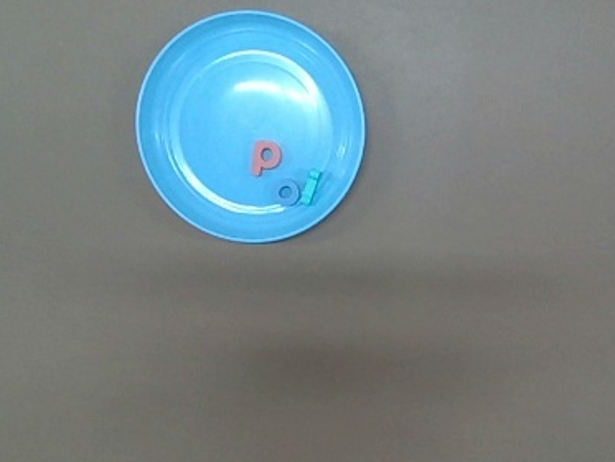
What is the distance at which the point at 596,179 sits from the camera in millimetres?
564

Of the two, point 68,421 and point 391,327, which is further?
point 68,421

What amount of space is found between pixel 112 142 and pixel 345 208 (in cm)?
21.9

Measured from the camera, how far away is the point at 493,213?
1.892 ft

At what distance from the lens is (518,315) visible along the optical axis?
587 mm

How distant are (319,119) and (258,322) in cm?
19.7

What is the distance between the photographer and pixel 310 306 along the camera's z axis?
603 mm

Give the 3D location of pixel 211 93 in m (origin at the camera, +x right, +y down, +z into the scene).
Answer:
(-0.083, -0.121, 0.577)

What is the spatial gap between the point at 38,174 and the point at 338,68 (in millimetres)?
291

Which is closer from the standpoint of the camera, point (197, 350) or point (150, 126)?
point (150, 126)

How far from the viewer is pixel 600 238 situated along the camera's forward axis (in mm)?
571

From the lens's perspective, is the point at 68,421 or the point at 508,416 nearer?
the point at 508,416

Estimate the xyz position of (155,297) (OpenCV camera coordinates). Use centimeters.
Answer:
(-14.1, 6.3, 61.5)

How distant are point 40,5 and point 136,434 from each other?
40.5cm

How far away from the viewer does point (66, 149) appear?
23.73 inches

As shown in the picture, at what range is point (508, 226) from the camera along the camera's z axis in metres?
0.577

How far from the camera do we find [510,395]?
1.961 feet

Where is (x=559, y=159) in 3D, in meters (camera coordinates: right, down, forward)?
(0.230, -0.065, 0.565)

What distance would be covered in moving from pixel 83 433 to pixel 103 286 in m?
0.150

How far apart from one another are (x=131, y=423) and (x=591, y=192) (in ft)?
1.608

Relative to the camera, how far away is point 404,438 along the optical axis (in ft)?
2.008
